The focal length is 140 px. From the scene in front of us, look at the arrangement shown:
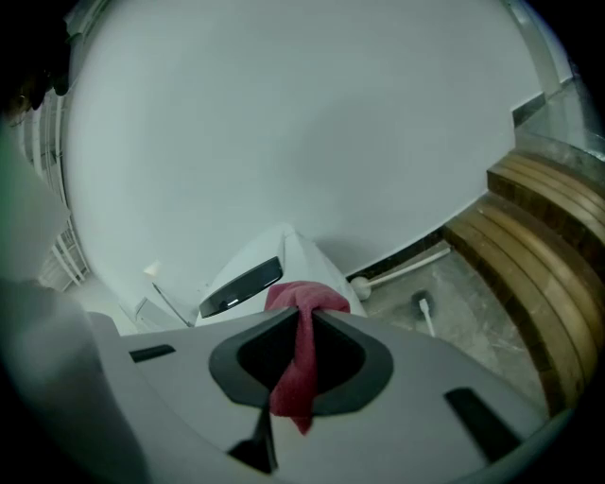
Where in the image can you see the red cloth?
[297,364]

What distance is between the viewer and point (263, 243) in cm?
32.8

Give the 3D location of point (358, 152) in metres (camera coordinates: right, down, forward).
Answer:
(0.164, -0.253, 0.361)

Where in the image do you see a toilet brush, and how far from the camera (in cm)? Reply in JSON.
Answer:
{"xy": [420, 307], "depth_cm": 38.2}

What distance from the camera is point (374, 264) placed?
0.577 metres

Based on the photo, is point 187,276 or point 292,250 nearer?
point 292,250

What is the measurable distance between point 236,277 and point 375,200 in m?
0.462

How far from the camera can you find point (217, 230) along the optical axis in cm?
53.1

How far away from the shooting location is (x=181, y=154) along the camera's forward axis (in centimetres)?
36.7

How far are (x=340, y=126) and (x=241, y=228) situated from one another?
0.476 metres

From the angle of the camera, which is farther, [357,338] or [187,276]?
[187,276]

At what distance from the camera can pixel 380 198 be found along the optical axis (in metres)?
0.431

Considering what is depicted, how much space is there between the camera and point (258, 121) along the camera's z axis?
0.325 m

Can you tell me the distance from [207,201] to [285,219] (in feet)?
0.999

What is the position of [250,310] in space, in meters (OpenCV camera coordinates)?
(-0.084, 0.116, 0.210)

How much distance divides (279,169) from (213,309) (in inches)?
16.27

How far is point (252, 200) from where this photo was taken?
1.513 feet

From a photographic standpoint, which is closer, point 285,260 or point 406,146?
point 285,260

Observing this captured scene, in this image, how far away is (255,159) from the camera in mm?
386
